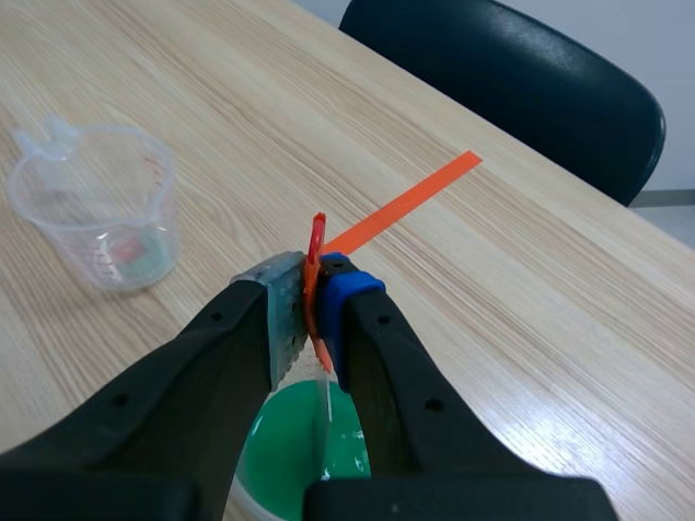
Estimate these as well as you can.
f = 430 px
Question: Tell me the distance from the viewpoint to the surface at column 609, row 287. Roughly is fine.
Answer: Its depth is about 36 centimeters.

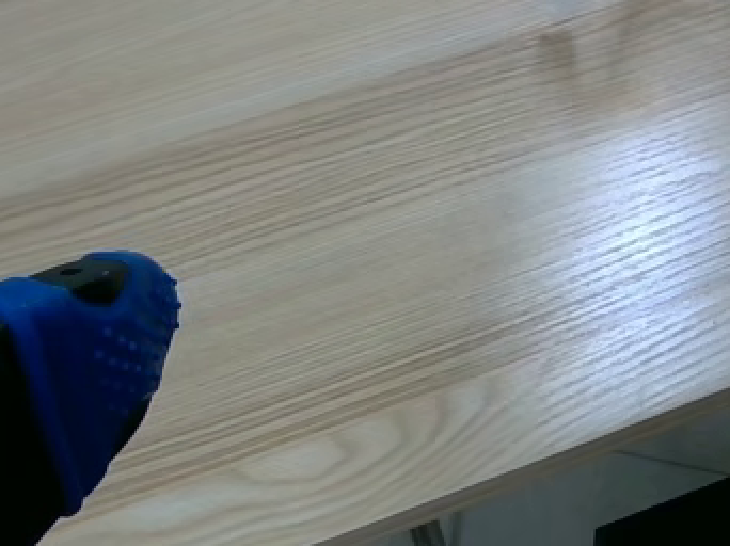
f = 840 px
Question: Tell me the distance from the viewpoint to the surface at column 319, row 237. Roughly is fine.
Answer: Its depth is about 35 centimeters.

